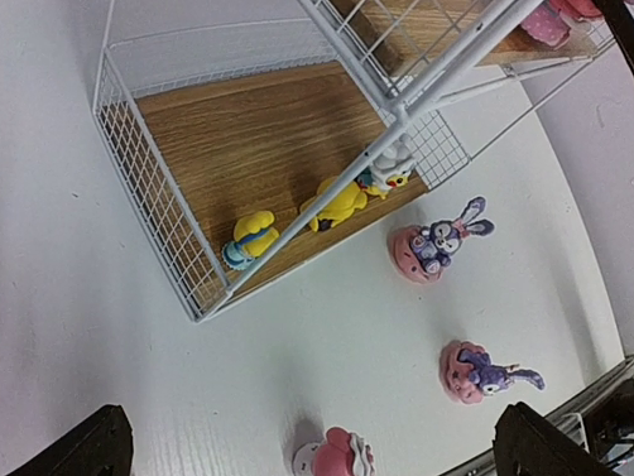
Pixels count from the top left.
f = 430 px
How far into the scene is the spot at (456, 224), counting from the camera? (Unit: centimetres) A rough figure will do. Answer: From the viewpoint of this photo, the spot at (456, 224) is 41 cm away.
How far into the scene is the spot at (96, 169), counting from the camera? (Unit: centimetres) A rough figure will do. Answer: From the viewpoint of this photo, the spot at (96, 169) is 31 cm away.
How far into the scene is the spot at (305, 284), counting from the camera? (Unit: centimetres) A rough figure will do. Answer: From the viewpoint of this photo, the spot at (305, 284) is 36 cm away.
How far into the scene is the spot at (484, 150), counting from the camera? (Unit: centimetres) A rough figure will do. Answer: From the viewpoint of this photo, the spot at (484, 150) is 59 cm away.
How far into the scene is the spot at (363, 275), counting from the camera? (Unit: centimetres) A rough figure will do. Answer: From the viewpoint of this photo, the spot at (363, 275) is 39 cm away.
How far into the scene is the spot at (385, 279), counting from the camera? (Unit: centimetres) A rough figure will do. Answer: From the viewpoint of this photo, the spot at (385, 279) is 41 cm away.
